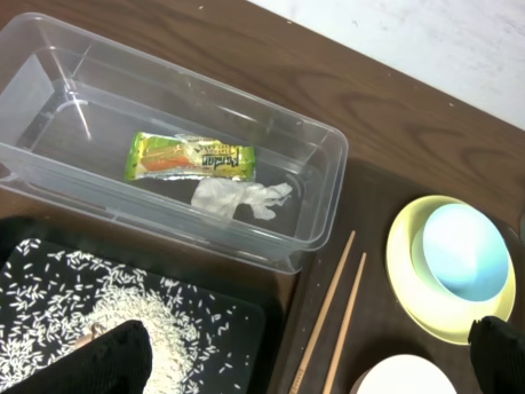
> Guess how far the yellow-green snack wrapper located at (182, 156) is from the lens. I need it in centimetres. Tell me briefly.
From the lens, the yellow-green snack wrapper located at (182, 156) is about 40.8 cm away.
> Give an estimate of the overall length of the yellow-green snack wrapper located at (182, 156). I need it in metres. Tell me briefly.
End to end, the yellow-green snack wrapper located at (182, 156) spans about 0.132 m.
